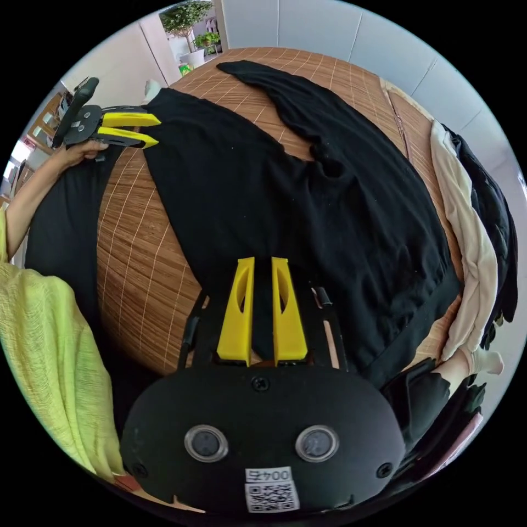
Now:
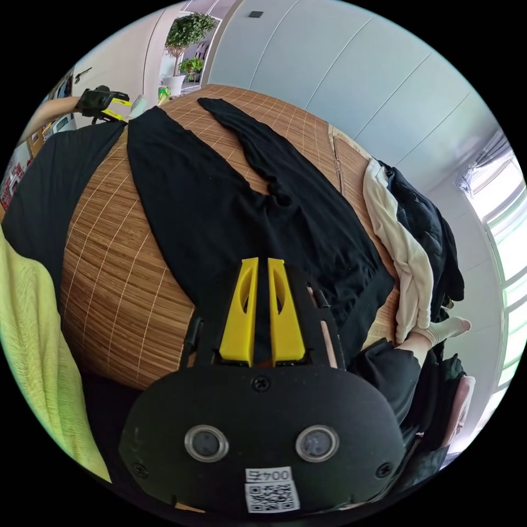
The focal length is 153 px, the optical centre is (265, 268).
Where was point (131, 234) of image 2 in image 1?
[151, 228]
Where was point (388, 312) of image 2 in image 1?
[444, 323]
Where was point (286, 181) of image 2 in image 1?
[335, 142]
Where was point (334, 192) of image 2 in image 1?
[399, 157]
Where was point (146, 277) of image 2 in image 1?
[167, 274]
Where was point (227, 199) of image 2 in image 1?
[255, 172]
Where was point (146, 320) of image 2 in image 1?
[170, 317]
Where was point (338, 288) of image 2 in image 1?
[397, 299]
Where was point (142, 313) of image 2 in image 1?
[166, 311]
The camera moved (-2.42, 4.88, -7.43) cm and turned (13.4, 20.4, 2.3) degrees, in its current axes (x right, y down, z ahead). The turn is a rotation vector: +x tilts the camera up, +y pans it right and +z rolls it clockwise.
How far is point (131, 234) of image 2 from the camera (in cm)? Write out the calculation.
Match in image 1: (151, 228)
Lens distortion: too large to triangulate
Depth by eye: about 23.5 cm
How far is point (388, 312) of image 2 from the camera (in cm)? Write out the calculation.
Match in image 1: (444, 323)
Lens distortion: too large to triangulate
Depth by eye: about 40.7 cm
